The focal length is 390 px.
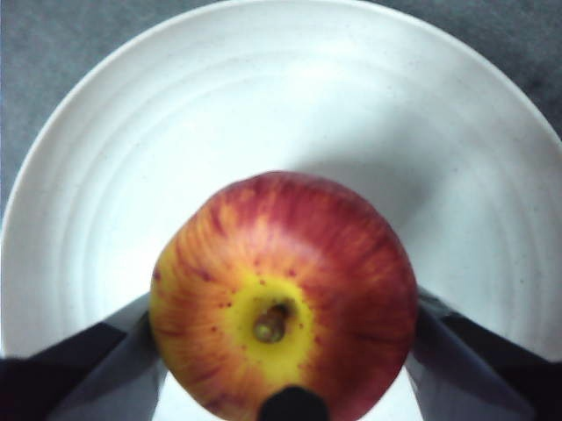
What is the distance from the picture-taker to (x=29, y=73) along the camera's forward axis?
0.165 metres

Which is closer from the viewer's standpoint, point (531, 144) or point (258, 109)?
point (531, 144)

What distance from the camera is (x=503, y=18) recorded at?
14.4cm

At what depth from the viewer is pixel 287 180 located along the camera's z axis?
9.2cm

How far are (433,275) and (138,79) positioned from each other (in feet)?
0.417

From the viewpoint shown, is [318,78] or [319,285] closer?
[319,285]

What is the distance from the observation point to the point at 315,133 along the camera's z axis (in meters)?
0.149

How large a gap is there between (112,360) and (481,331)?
84 millimetres

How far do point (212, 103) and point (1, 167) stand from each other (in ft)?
0.321

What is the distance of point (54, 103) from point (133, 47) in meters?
0.056

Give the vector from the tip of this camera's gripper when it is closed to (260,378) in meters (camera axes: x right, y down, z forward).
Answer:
(-0.006, 0.012, -0.046)

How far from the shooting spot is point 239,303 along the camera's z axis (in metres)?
0.087

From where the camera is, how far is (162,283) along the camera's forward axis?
0.093m

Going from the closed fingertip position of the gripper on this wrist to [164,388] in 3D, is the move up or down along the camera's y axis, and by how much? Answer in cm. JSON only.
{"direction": "down", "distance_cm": 4.6}

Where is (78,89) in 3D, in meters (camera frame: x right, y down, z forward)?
(-0.071, -0.040, 0.134)

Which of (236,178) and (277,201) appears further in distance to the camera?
(236,178)

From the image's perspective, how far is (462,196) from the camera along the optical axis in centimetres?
13.9

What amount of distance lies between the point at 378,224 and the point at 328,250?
15 millimetres

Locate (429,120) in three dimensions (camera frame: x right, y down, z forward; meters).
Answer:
(0.048, -0.030, 0.135)

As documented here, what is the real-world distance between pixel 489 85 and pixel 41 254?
164mm

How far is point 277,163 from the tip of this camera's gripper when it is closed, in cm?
4.8

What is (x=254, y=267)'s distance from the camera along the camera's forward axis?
0.279 feet

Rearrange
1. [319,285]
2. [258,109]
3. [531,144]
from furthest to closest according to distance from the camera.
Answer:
[258,109], [531,144], [319,285]

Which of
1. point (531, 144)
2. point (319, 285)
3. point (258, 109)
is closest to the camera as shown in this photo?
point (319, 285)

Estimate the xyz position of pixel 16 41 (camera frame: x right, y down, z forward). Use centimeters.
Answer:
(-11.4, -7.1, 16.6)

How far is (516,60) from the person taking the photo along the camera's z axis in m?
0.144

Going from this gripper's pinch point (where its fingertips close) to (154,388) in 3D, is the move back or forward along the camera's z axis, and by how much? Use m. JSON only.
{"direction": "back", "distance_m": 0.027}
